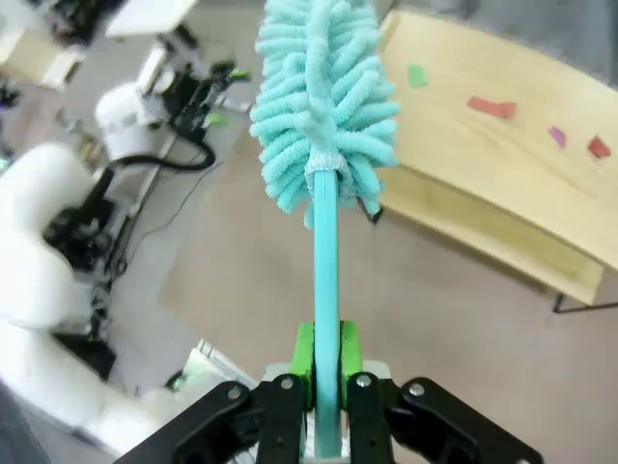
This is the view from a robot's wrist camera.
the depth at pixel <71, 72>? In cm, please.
around 128.0 cm
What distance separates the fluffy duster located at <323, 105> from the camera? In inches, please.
around 5.0 in
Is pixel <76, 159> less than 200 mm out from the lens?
no
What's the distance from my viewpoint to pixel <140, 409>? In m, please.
around 0.531 m
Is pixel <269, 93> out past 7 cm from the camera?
yes
